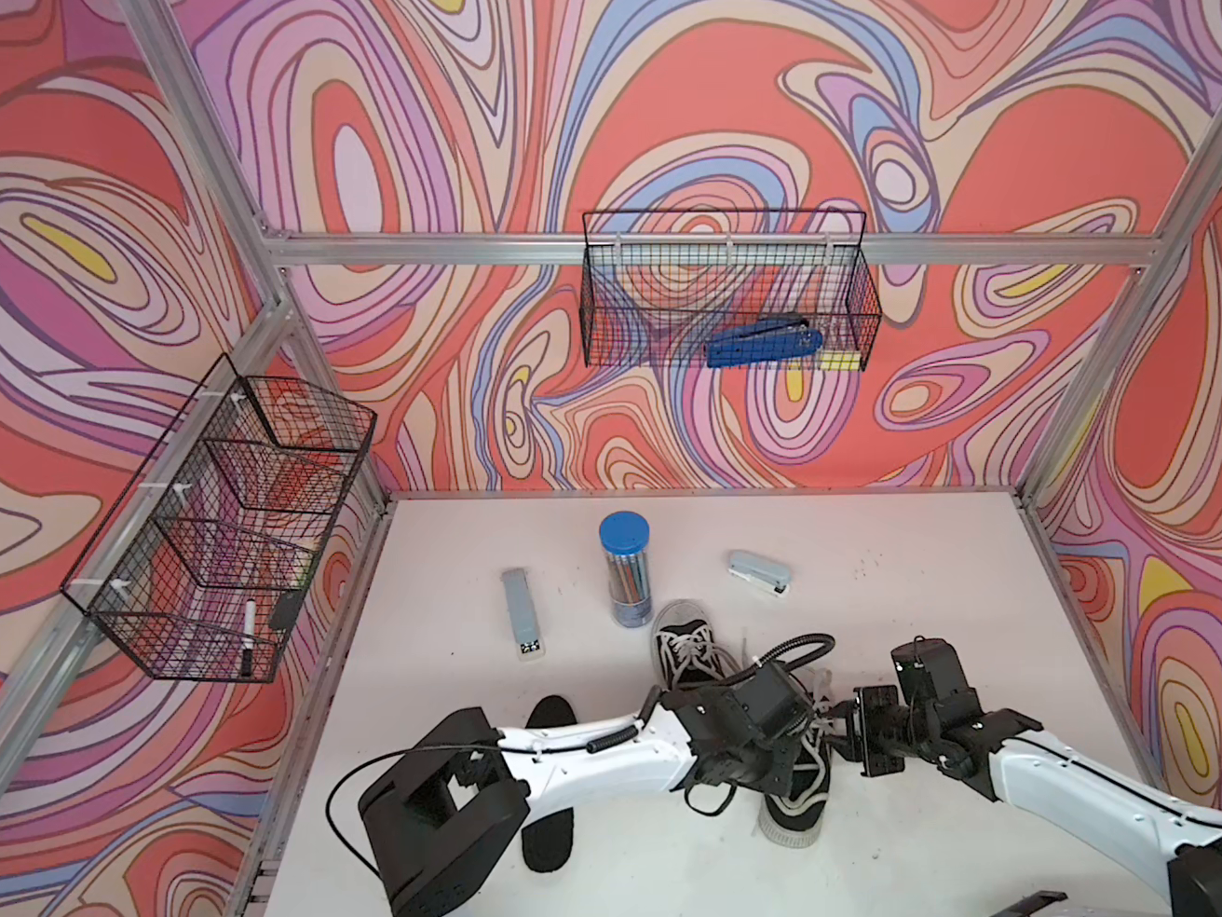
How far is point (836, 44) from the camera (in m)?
0.766
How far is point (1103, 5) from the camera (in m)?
0.736
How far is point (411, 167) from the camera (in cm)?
85.1
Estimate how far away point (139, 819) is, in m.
0.717
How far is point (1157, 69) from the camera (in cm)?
77.7
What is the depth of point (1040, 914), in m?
0.654
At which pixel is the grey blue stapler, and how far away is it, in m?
(768, 576), 1.064 m
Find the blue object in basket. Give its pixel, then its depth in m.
(795, 337), 0.882 m
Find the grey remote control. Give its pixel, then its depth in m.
(525, 622), 0.976 m
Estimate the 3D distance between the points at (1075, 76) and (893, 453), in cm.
56.7
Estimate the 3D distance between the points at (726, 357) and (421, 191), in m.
0.449
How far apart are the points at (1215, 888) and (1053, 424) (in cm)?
92.2
